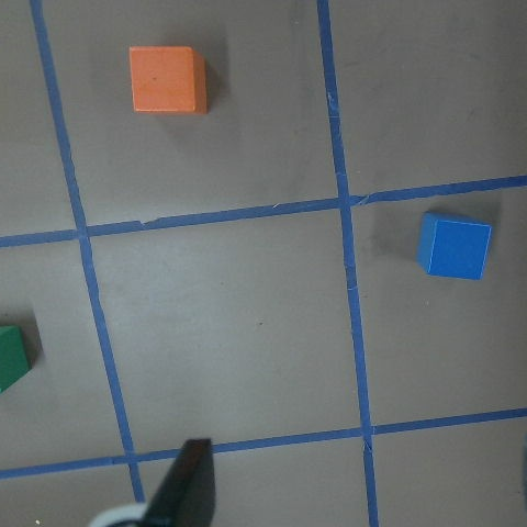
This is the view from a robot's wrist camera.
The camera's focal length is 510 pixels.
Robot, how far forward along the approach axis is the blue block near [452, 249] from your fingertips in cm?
about 29.1 cm
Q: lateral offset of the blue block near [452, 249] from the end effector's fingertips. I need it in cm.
right: 9.6 cm
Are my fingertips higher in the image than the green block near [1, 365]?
no
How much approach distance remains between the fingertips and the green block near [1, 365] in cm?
about 29.7 cm
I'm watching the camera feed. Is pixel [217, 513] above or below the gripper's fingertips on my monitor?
below
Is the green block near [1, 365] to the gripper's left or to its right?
left
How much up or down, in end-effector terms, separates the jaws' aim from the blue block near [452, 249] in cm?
up: 3.8 cm
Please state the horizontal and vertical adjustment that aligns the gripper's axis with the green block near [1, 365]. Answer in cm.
left: 31.0 cm and down: 6.8 cm
